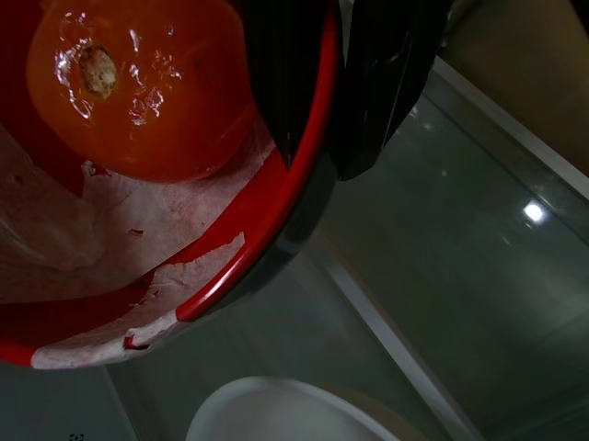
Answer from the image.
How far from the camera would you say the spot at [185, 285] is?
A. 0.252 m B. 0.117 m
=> B
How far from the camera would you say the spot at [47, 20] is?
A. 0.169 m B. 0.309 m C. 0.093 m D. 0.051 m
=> C
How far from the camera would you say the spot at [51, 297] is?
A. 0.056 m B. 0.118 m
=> B
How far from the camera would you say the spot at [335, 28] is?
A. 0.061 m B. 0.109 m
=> A
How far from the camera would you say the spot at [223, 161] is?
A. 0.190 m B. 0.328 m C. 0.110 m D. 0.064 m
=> C
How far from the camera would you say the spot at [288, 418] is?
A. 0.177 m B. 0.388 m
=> A
